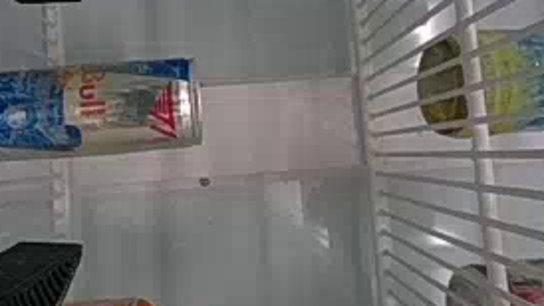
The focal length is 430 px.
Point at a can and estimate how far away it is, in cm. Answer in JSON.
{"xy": [84, 110], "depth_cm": 22.9}
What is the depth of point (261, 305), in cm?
39.4
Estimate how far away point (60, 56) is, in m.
0.40
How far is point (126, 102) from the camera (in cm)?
23.0
